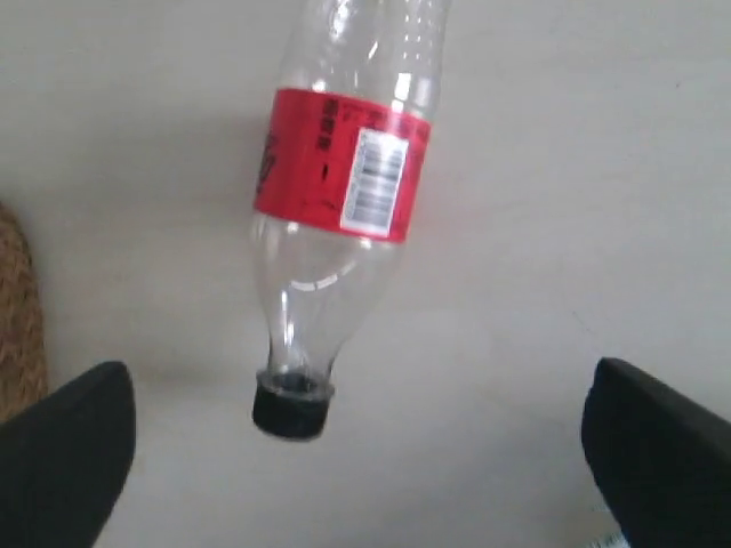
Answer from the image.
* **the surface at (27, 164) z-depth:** 27.1 centimetres
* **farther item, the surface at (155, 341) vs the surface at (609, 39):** The surface at (155, 341)
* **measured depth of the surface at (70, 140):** 26.8 centimetres
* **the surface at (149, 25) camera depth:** 26.1 centimetres
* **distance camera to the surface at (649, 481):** 9.8 centimetres
